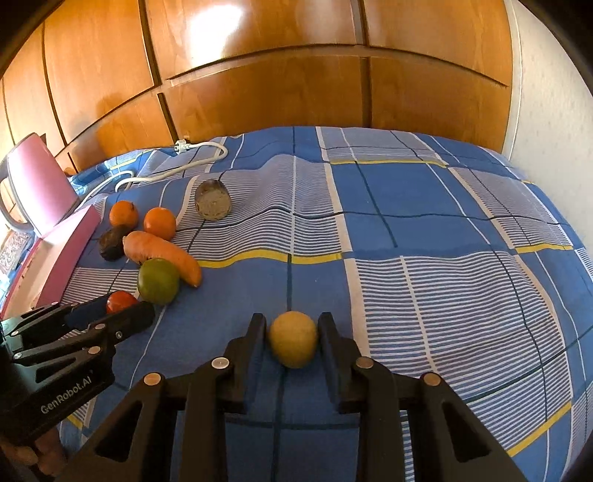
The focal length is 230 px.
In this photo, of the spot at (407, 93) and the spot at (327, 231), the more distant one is the spot at (407, 93).
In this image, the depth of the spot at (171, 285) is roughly 13.2 cm.
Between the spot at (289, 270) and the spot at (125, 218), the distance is 20.2 cm.
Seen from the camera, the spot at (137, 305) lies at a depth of 12.2 cm.
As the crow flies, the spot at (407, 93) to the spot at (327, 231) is 36.8 cm.
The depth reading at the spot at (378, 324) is 11.5 cm.
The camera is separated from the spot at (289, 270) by 14.9 cm.
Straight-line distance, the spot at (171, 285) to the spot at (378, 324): 12.8 cm.
